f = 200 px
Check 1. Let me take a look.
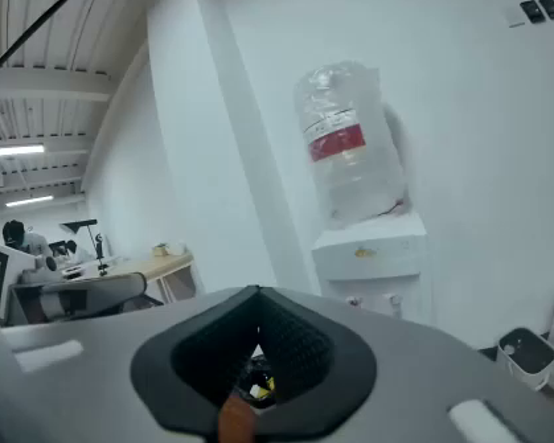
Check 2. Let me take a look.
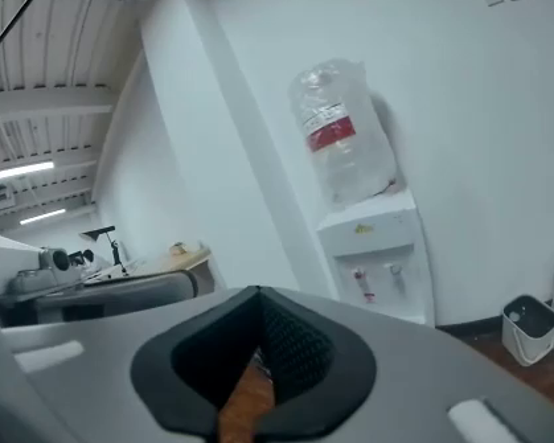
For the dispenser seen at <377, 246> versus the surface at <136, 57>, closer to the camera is the dispenser seen at <377, 246>.
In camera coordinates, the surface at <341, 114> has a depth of fifty centimetres.
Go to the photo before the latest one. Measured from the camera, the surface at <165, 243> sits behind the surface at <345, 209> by one hundred eight centimetres.
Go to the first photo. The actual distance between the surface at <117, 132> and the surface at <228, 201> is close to two hundred forty-eight centimetres.
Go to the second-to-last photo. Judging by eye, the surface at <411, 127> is fifty-nine centimetres from the camera.
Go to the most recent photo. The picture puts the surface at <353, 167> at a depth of fifty-six centimetres.
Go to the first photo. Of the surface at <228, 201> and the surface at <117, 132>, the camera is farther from the surface at <117, 132>.
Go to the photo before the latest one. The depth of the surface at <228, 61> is seventy-two centimetres.
